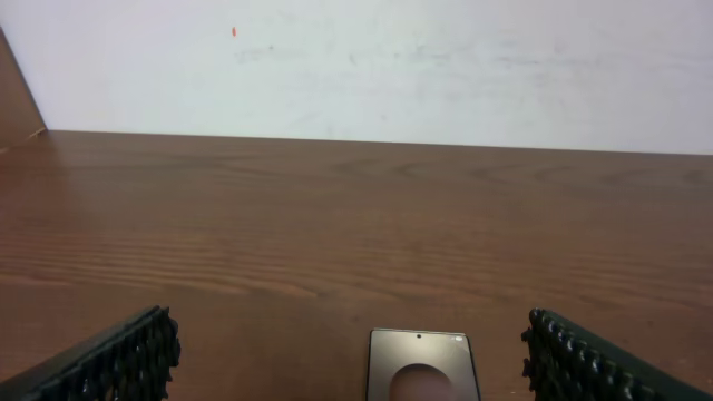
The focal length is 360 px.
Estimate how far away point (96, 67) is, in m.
0.56
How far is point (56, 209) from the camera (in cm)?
41.4
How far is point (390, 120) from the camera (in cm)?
59.1
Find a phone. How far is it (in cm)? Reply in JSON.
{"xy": [421, 367], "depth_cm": 26.0}
